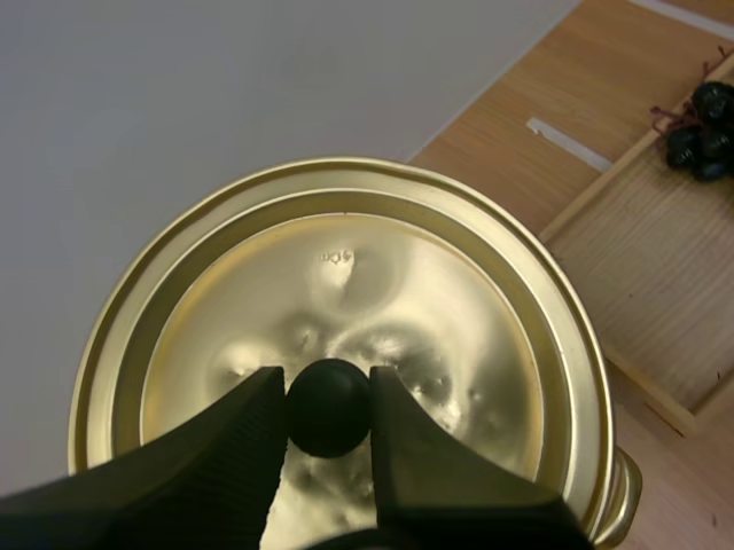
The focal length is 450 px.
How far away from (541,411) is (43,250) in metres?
0.276

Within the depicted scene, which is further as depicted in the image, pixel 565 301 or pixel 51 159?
pixel 51 159

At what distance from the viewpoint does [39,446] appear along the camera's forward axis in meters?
0.363

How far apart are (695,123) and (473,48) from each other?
0.610 feet

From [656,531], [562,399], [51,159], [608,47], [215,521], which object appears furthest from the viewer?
[608,47]

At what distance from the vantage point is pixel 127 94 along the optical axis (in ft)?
0.753

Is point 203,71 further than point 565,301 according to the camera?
Yes

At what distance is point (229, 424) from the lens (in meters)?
0.086

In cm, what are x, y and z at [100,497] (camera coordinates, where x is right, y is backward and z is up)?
(-3.6, -5.8, -3.0)

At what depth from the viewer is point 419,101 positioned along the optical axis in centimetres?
38.4

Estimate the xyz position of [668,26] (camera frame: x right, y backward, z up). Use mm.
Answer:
(276, -416, 233)

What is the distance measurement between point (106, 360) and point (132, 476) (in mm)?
94

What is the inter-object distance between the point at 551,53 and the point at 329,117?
26.2cm

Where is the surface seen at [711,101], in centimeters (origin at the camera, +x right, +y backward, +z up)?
(24.7, -32.4, 12.7)

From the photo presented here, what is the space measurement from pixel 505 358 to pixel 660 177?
0.302 meters

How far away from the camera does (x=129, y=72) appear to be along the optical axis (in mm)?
223

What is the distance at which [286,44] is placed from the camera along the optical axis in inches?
10.58

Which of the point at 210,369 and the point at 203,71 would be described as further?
the point at 203,71

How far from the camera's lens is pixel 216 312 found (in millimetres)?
152

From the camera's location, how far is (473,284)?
15.0 cm

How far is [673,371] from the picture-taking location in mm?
303

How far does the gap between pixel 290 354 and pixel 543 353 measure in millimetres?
82

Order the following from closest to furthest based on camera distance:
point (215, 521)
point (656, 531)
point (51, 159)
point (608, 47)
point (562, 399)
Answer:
point (215, 521) → point (562, 399) → point (51, 159) → point (656, 531) → point (608, 47)
